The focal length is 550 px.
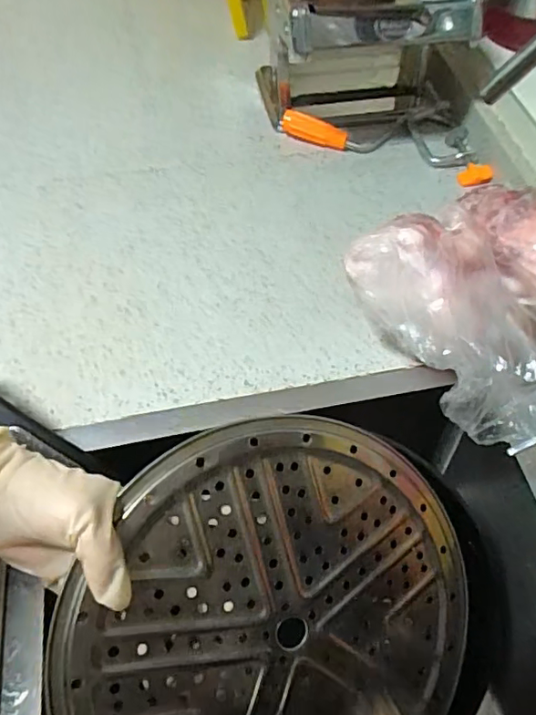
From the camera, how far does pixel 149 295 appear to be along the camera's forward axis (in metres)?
0.53

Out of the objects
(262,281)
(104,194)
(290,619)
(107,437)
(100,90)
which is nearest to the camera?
(290,619)

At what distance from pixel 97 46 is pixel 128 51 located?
0.05 metres

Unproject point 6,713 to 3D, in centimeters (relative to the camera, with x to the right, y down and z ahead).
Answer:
(-15.3, 21.2, 32.2)

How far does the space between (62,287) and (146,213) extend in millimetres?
125

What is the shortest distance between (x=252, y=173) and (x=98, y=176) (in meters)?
0.17

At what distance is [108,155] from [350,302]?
35.2 centimetres

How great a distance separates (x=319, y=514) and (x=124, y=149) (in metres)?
0.51

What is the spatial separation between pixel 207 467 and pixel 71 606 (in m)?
0.11

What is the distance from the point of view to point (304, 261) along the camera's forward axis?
0.55 meters

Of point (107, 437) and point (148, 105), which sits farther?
point (148, 105)

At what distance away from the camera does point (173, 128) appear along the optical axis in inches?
28.43

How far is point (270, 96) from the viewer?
0.71 m

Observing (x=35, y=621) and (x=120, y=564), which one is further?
(x=35, y=621)

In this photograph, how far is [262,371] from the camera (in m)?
0.47

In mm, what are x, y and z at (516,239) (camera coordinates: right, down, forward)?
(200, -92, 431)

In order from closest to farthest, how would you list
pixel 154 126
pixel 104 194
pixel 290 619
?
1. pixel 290 619
2. pixel 104 194
3. pixel 154 126

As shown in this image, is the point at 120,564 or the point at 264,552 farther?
the point at 264,552

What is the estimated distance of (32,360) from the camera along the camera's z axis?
0.48 meters

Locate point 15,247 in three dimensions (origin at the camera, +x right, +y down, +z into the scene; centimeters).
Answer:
(-24.0, -10.0, 57.6)

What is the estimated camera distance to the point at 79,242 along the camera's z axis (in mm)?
582

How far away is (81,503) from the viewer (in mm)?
304

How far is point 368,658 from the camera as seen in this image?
13.90 inches
